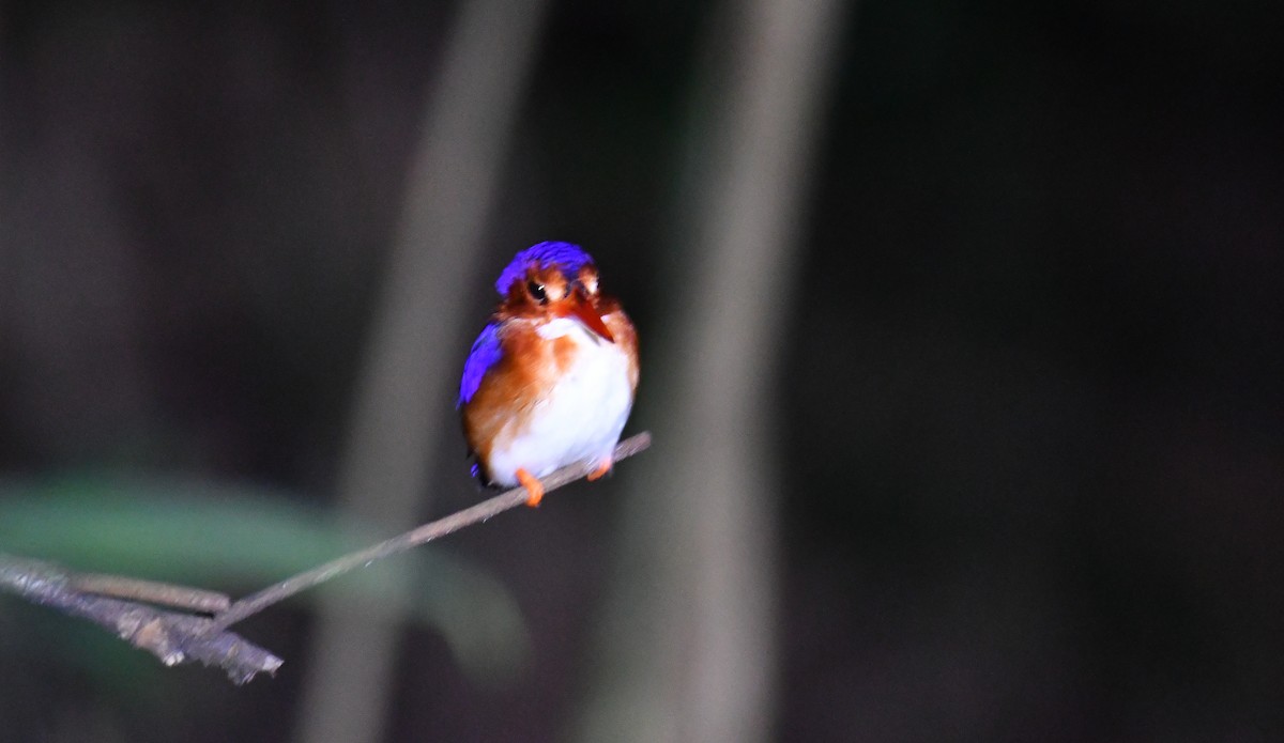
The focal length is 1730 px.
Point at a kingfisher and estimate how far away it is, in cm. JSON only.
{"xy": [548, 373], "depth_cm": 60.5}
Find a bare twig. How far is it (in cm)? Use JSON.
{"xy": [410, 539], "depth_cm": 47.5}
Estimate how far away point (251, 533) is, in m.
0.676
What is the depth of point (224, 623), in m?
0.447
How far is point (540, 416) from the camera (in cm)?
61.9
